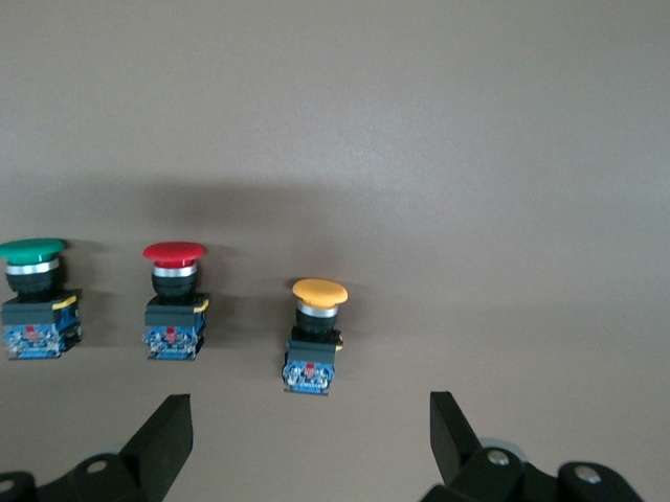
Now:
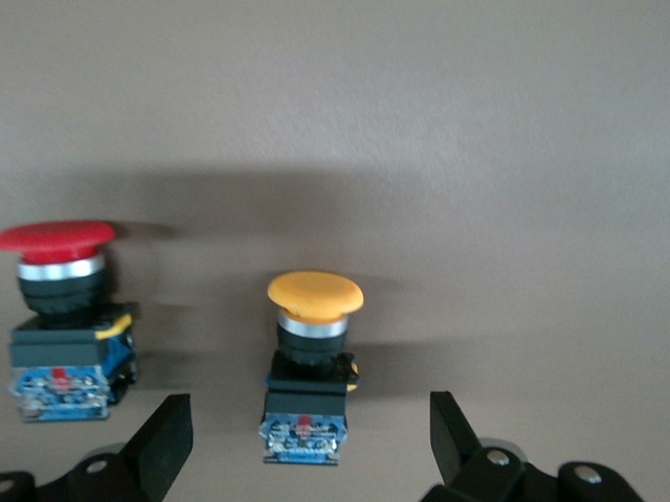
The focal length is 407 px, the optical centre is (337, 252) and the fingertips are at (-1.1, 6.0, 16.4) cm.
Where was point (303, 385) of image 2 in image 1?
[310, 344]
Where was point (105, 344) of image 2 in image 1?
[196, 315]
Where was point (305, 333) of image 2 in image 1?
[312, 313]
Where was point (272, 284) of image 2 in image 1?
[295, 285]
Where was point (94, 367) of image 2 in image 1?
[192, 328]
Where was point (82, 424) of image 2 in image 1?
[179, 362]
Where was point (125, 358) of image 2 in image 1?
[201, 326]
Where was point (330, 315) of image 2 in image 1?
[328, 304]
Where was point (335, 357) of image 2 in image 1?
[330, 329]
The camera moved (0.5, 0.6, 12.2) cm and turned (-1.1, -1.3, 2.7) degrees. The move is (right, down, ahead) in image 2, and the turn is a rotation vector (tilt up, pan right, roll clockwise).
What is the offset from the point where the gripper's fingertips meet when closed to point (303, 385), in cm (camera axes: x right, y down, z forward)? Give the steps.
Same point in image 1: (310, 344)
Lens distortion: small
Without the rotation = (310, 344) rotated by (1.1, 1.3, -2.7) degrees = (324, 337)
Parallax in y = 337 − 385 = -48 px
Pixels from centre = 337 − 252 = 85 px
Depth = (focal length × move down − pixels from centre × move ahead) ÷ parallax = (407 × 0.6 − 85 × 12.2) ÷ (-48) = (244.2 − 1037) ÷ (-48) = -792.8 ÷ (-48) = 16.5 cm
Right of the camera = (x − centre x) × depth ÷ focal length = (303 − 337) × 16.5 ÷ 407 = -1.4 cm
Down from the camera = (y − centre y) × depth ÷ focal length = (385 − 252) × 16.5 ÷ 407 = 5.4 cm
Offset = (right, down, depth) − fingertips = (-1.4, 5.4, 16.5) − (-1.1, 6.0, 16.4) = (-0.3, -0.6, 0.1) cm
Is that point where the fingertips would close? yes
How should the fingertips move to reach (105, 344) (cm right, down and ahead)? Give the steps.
Same point in image 1: (196, 315)
Lens distortion: small
Without the rotation = (196, 315) rotated by (1.1, 1.3, -2.7) degrees = (210, 313)
Parallax in x = 210 − 105 = 105 px
Pixels from centre = 210 − 337 = -127 px
Depth = (focal length × move right − pixels from centre × move ahead) ÷ parallax = (407 × 0.5 − (-127) × 12.2) ÷ 105 = (203.5 − (-1549.4)) ÷ 105 = 1752.9 ÷ 105 = 16.7 cm
Right of the camera = (x − centre x) × depth ÷ focal length = (105 − 337) × 16.7 ÷ 407 = -9.5 cm
Down from the camera = (y − centre y) × depth ÷ focal length = (344 − 252) × 16.7 ÷ 407 = 3.8 cm
Offset = (right, down, depth) − fingertips = (-9.5, 3.8, 16.7) − (-1.1, 6.0, 16.4) = (-8.4, -2.2, 0.3) cm
Is that point where the fingertips would close? no
